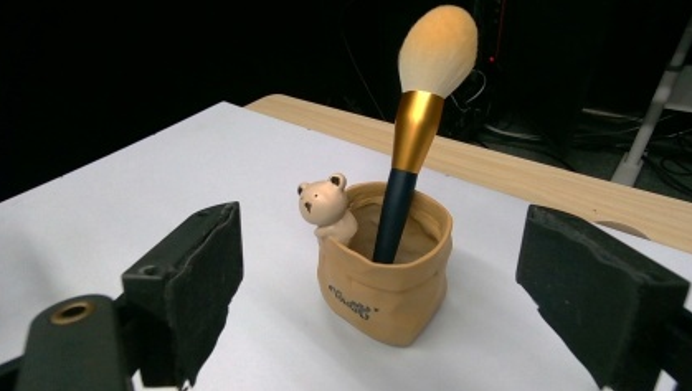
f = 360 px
**Please tell me the depth of pixel <109, 286> as seen from the camera. Report lengths in centimetres. No need to be exact.**
30

**Give a pixel on the makeup brush, and its distance along the optical axis in centimetres. It may not be in the frame, in which case answer "null".**
<418, 124>, 19 cm

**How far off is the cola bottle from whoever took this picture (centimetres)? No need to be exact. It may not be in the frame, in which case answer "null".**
null

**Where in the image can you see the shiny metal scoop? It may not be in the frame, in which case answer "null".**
null

**Camera distance of the small tan holder (centimetres)? No need to be exact. It may not be in the frame, in which case answer "null".**
18

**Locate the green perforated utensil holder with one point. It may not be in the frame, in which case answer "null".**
null

**What distance separates pixel <484, 84> from the camera (centimetres)? No need to be exact.**
157

